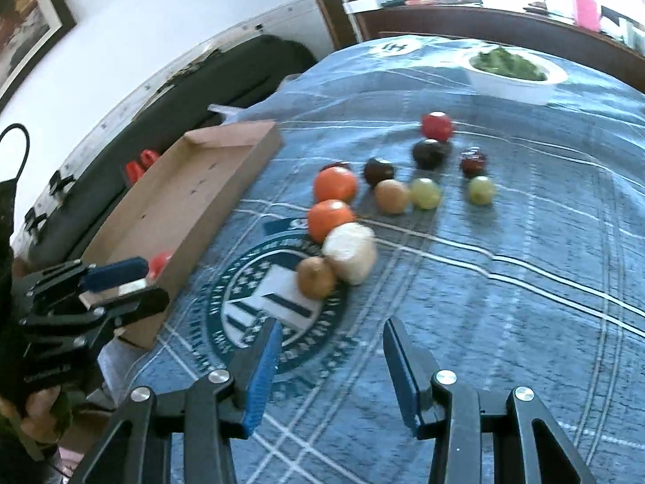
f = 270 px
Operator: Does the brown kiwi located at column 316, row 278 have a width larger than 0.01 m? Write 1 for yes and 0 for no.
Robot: 1
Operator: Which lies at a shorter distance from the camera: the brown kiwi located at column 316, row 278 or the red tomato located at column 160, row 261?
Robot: the brown kiwi
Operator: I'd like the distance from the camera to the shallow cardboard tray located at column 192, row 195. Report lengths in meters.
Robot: approx. 0.318 m
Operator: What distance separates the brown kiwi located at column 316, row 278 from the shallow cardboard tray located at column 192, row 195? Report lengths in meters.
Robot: approx. 0.245 m
